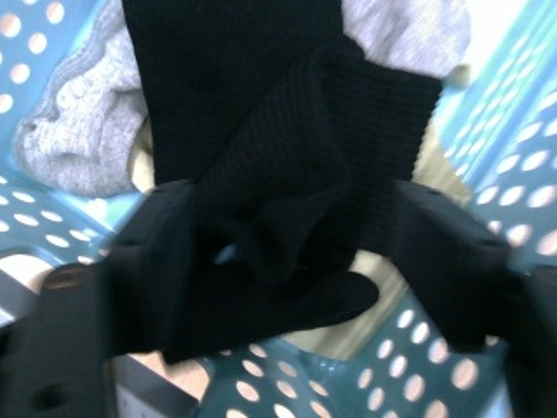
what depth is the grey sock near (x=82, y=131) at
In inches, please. 6.1in
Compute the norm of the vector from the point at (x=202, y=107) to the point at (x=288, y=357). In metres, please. 0.114m
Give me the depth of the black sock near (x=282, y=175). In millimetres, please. 137mm
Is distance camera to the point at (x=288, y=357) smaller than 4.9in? nope
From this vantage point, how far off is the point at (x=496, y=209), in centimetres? 14.5cm
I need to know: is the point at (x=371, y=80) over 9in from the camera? nope
